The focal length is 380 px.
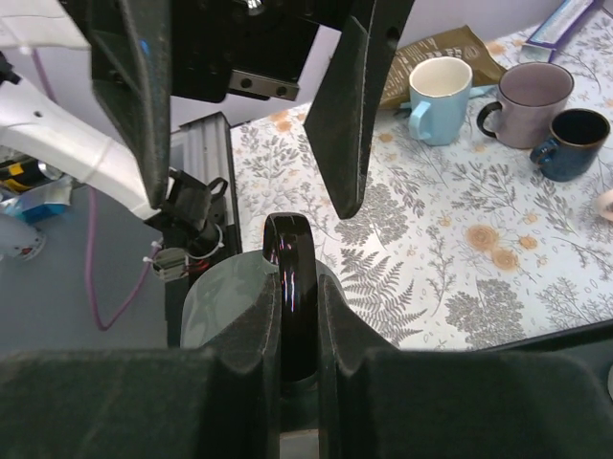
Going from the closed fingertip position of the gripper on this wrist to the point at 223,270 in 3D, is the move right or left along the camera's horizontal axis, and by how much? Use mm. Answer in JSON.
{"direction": "left", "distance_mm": 40}

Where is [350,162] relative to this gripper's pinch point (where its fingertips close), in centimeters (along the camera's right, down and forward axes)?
(2.0, -5.0, 1.4)

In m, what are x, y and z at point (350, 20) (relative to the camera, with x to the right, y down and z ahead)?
(0.019, -0.095, 0.166)

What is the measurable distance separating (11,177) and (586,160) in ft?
3.324

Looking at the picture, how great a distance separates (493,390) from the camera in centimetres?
3.2

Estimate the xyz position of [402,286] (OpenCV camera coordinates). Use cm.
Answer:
(12.6, 6.9, 49.6)

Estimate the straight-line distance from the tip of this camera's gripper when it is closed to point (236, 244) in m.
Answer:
0.459

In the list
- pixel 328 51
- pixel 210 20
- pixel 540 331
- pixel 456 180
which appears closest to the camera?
pixel 210 20

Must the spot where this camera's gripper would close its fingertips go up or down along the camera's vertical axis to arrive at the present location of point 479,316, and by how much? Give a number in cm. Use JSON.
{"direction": "down", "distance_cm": 8.1}

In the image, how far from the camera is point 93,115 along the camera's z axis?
709mm

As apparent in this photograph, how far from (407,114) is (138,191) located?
0.451 meters

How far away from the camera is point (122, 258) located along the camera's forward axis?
647mm

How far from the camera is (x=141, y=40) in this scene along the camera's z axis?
12.0 cm

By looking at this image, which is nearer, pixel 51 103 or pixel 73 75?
pixel 51 103

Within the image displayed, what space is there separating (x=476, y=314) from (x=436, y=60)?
35.6 centimetres

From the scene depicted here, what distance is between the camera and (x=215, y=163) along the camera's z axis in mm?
709

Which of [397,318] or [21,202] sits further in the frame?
[21,202]

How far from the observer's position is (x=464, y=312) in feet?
1.506

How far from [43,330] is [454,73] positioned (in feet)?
2.463

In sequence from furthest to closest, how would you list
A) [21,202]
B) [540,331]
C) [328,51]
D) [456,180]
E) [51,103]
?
[21,202]
[328,51]
[456,180]
[540,331]
[51,103]

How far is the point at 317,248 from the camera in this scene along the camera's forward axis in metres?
0.558

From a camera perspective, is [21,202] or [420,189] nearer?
[420,189]

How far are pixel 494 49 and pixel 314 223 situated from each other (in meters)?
0.465

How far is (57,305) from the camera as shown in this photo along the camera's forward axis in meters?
0.631

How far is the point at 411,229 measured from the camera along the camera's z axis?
0.535 metres

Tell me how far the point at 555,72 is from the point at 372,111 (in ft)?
1.614

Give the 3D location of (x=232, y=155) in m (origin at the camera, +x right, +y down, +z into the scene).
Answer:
(-0.140, -0.148, 0.709)
